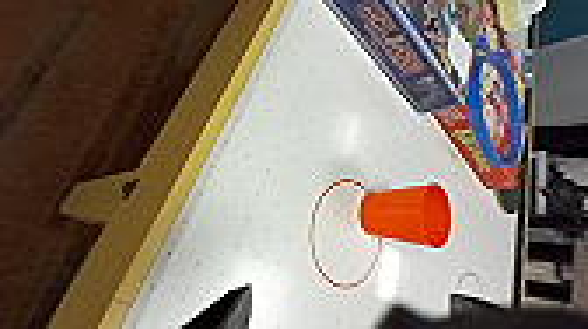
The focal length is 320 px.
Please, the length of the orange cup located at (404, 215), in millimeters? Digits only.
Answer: 102
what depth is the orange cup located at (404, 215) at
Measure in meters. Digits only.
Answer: 0.337
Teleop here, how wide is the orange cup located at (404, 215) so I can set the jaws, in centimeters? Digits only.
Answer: 5.2
